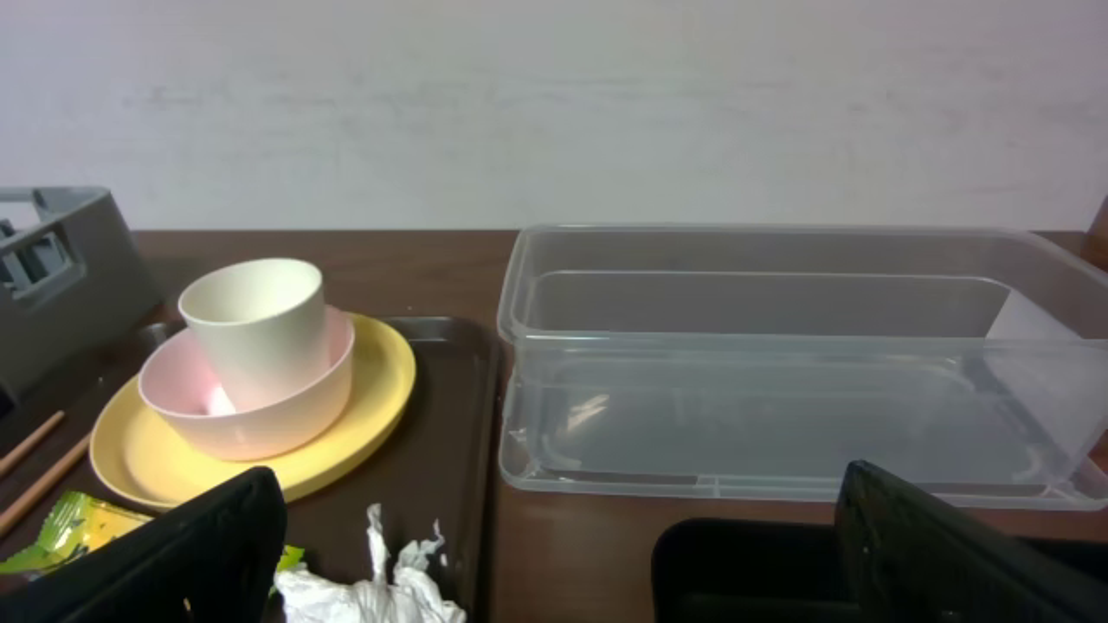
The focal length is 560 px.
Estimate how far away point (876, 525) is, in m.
0.082
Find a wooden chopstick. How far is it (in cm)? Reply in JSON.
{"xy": [44, 430], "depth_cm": 34.5}
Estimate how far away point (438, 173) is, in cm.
58.3
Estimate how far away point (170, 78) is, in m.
0.547
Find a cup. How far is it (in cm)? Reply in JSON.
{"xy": [260, 291], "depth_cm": 33.2}
